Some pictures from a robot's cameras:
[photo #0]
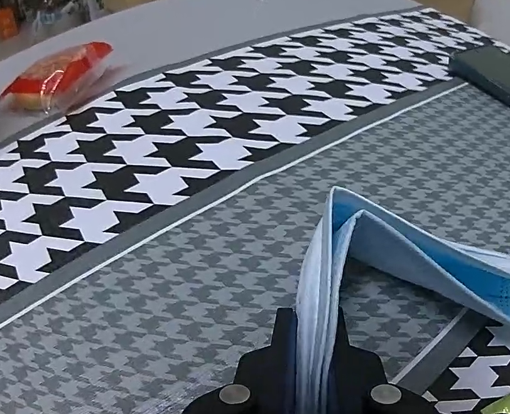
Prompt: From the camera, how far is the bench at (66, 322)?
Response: ~0.133 metres.

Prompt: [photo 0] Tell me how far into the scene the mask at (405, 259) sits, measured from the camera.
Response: ~0.118 metres.

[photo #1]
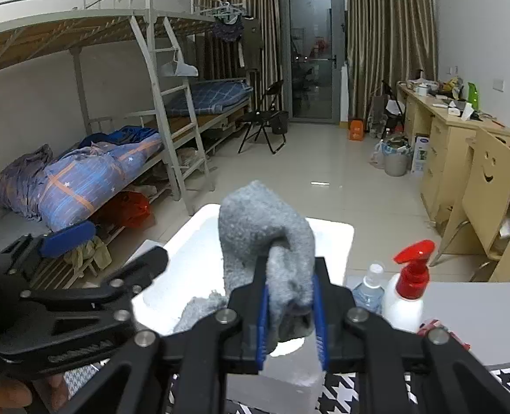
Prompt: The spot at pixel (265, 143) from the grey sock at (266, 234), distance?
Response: ~3.114 metres.

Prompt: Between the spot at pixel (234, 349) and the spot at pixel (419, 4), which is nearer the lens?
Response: The spot at pixel (234, 349).

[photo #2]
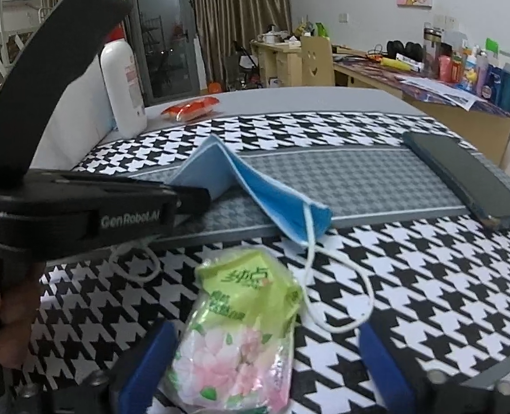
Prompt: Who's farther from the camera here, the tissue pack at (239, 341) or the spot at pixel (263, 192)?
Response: The spot at pixel (263, 192).

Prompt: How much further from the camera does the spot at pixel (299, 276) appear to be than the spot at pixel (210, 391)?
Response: ~0.063 metres.

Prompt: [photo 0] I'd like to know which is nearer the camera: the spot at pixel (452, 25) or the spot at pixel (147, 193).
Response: The spot at pixel (147, 193).

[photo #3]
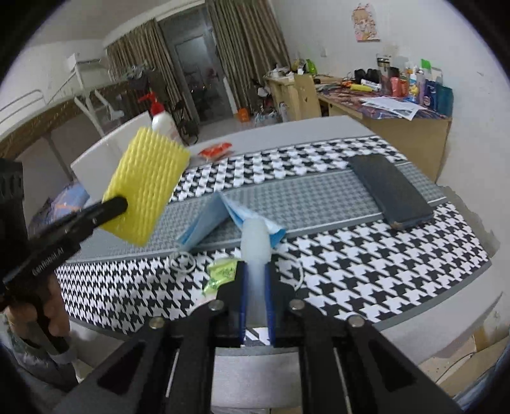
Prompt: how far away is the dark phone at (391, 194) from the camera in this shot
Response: ~0.213 metres.

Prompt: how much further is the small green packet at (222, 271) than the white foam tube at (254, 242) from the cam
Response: ~0.041 metres.

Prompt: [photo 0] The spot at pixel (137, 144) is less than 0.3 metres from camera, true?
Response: Yes.

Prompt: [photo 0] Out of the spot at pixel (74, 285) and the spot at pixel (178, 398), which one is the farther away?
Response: The spot at pixel (74, 285).

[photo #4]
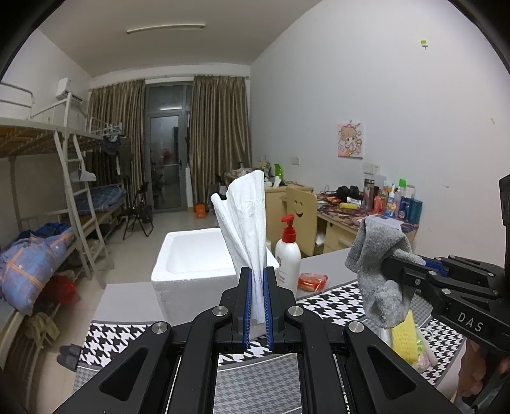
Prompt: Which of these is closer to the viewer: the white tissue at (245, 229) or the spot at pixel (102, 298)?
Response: The white tissue at (245, 229).

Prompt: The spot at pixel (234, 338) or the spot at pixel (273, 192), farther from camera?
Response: The spot at pixel (273, 192).

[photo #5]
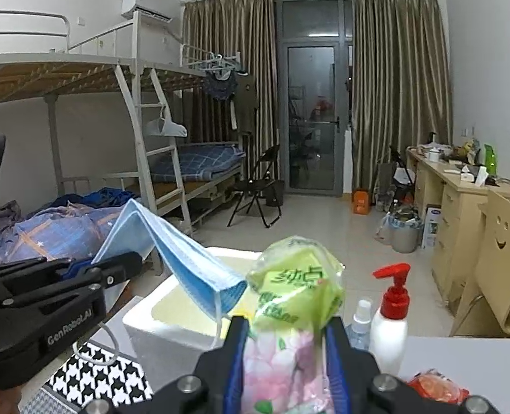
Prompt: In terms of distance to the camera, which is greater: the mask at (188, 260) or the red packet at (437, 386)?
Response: The red packet.

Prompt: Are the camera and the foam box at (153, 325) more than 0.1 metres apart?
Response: Yes.

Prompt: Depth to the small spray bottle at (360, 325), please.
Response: ~0.323 metres.

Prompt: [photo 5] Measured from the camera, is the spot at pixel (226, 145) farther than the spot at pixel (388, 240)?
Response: Yes.

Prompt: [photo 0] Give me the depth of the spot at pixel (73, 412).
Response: ~0.110 metres.

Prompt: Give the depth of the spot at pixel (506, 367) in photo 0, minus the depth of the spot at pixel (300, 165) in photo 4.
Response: -2.125 metres.

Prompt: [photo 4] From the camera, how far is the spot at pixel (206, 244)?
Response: ~0.389 metres.

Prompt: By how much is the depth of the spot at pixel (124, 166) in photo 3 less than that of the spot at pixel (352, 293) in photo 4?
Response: 0.275 metres.

